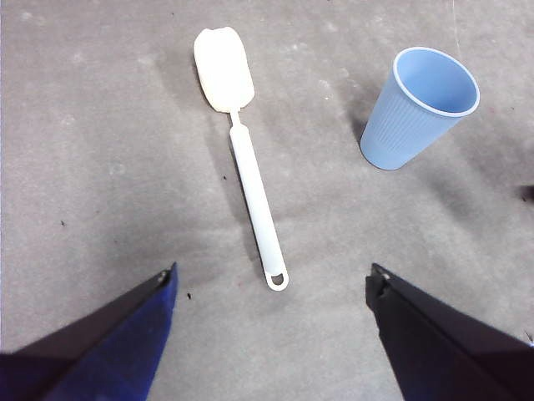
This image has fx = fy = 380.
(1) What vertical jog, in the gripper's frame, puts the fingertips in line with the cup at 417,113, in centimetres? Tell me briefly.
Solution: You'd move 2.8 centimetres up.
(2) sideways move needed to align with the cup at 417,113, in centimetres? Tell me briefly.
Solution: Looks like 12.3 centimetres to the right.
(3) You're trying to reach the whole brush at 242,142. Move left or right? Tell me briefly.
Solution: Going by the photo, left.
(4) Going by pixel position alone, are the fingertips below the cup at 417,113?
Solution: Yes.
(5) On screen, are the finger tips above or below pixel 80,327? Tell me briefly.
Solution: The finger tips appear above pixel 80,327 in the 2D image.
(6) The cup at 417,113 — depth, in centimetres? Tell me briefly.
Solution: The depth is 32.5 centimetres.
